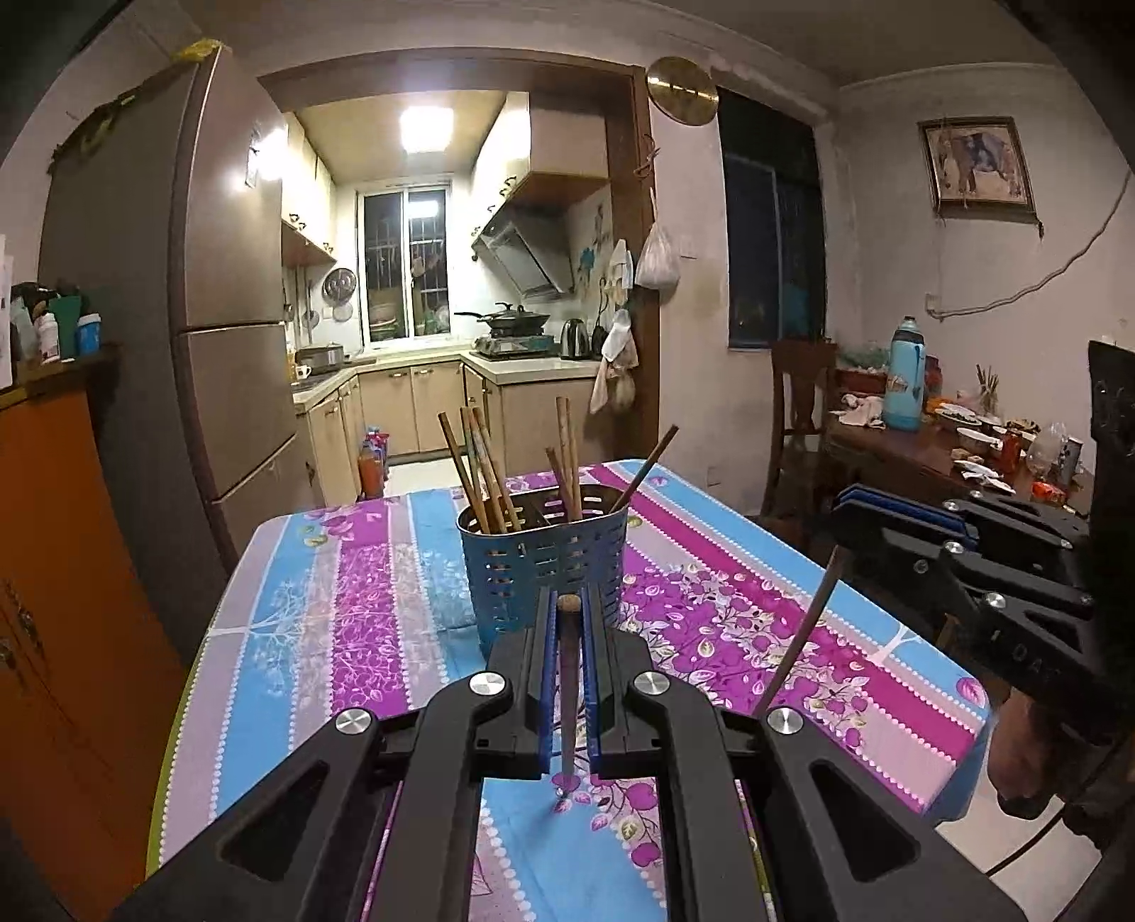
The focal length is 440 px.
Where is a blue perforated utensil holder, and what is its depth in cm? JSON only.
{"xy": [561, 555], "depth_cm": 35.8}
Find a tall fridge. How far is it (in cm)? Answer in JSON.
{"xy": [214, 382], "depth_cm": 67.5}
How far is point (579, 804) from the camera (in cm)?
24.9
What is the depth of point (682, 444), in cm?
179.6
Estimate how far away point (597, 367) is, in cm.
186.1
